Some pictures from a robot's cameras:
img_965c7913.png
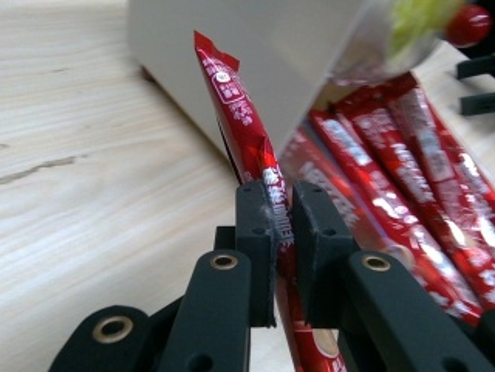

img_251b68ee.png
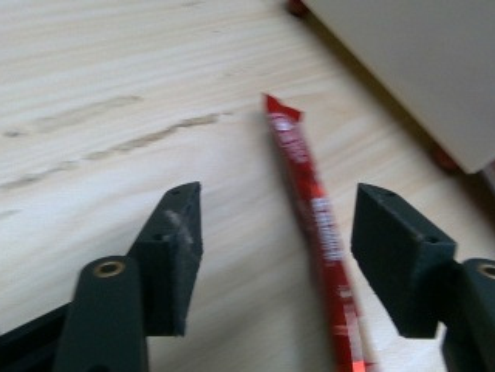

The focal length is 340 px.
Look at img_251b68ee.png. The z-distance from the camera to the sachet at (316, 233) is 0.131 meters.
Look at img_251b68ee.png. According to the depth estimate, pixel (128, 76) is 0.163 meters from the camera.
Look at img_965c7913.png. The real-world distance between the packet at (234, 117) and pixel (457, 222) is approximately 0.152 meters.
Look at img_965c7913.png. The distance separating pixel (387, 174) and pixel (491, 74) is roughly 0.463 meters.
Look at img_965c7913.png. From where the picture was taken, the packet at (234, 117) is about 0.109 meters away.
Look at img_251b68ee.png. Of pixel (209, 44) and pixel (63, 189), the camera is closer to pixel (63, 189).
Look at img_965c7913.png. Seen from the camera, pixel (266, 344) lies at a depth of 0.178 meters.
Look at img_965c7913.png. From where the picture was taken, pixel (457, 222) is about 0.188 meters away.
